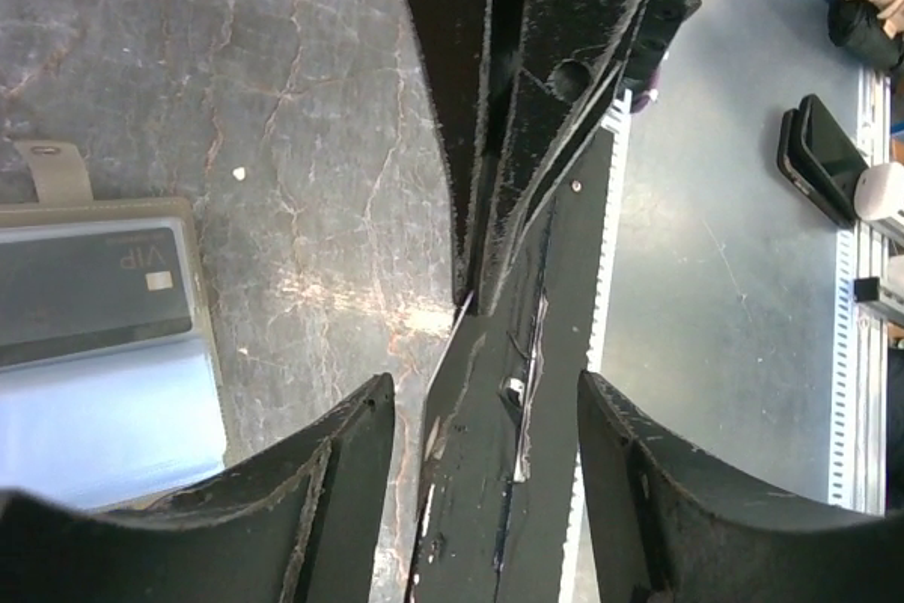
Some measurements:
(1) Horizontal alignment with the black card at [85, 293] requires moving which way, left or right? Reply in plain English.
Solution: Relative to the gripper, the black card at [85, 293] is on the left.
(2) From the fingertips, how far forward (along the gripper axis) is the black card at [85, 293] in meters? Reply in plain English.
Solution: The forward offset of the black card at [85, 293] from the gripper's fingertips along the tool axis is 0.102 m.
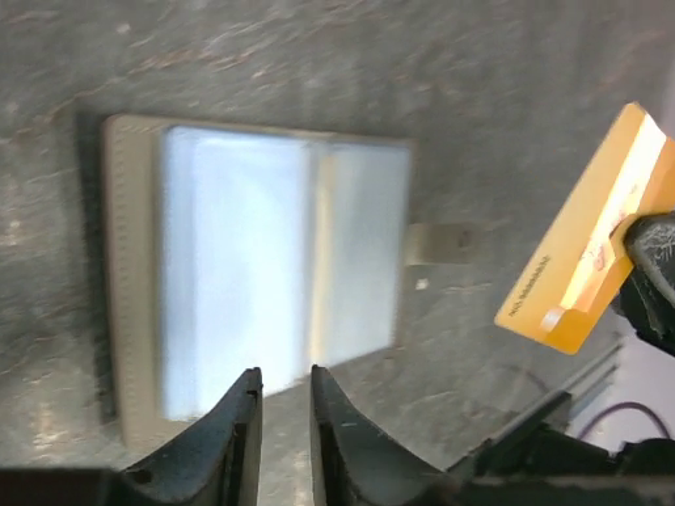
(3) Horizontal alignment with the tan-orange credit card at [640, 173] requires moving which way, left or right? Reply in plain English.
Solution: Relative to the gripper, the tan-orange credit card at [640, 173] is on the right.
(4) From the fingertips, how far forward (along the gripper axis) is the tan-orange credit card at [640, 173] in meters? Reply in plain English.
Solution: The forward offset of the tan-orange credit card at [640, 173] from the gripper's fingertips along the tool axis is 0.076 m.
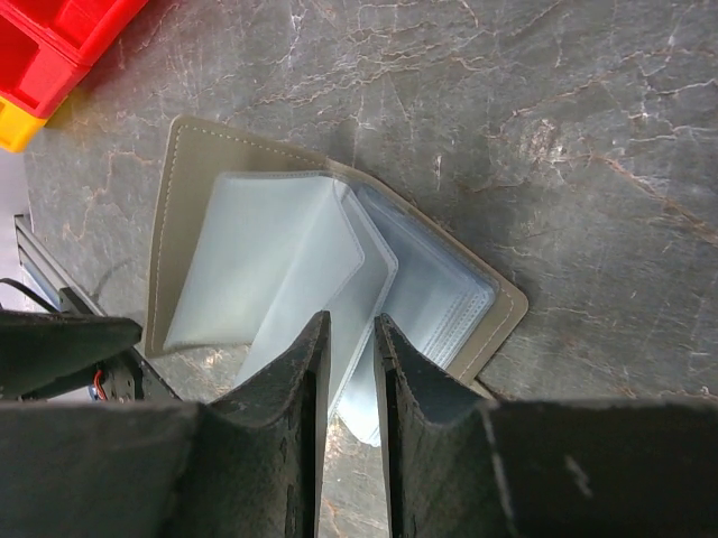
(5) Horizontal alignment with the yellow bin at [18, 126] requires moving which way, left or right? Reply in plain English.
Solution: Relative to the gripper, the yellow bin at [18, 126] is on the left.
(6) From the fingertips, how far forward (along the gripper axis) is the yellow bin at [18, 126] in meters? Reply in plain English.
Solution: The forward offset of the yellow bin at [18, 126] from the gripper's fingertips along the tool axis is 0.278 m.
